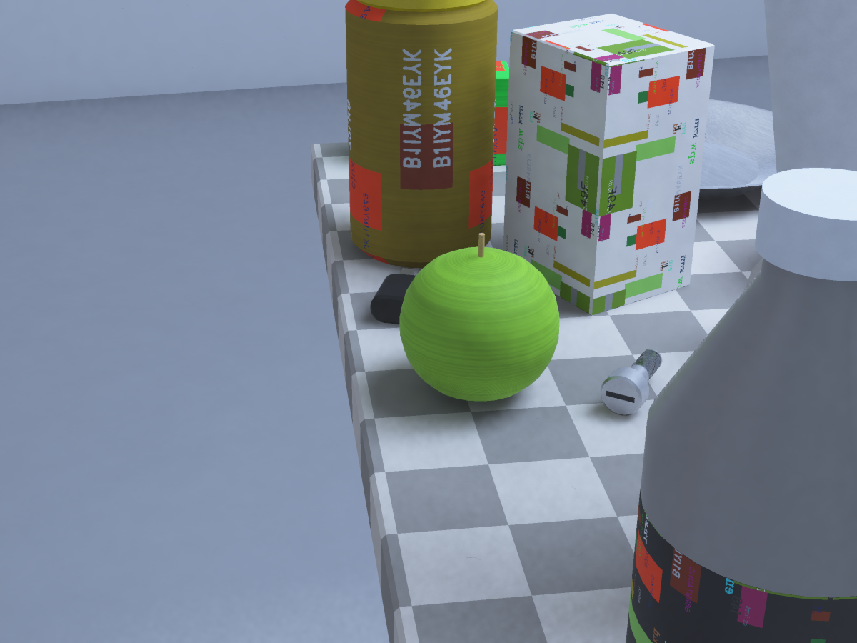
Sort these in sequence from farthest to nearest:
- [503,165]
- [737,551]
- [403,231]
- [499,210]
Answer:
[503,165], [499,210], [403,231], [737,551]

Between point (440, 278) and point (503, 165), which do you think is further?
point (503, 165)

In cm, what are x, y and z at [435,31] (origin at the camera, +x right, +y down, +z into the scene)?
(0.3, -14.1, 63.4)

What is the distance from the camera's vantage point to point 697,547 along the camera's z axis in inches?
11.03

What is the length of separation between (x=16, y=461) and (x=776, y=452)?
1.698 metres

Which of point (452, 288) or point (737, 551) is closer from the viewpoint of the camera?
point (737, 551)

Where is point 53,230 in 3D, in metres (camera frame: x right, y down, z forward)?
(-0.741, -0.180, 2.574)

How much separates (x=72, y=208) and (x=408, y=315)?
2.257 m

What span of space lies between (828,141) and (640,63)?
24.3cm

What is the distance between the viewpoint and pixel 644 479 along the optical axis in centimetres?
29.9

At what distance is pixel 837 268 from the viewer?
0.850 feet

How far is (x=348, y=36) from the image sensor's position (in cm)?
66.0

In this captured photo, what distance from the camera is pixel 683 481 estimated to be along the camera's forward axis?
0.278 metres

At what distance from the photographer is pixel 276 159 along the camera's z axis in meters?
2.952

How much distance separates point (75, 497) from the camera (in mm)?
1747

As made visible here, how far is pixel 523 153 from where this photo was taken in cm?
66.0

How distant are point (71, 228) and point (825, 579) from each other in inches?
96.77
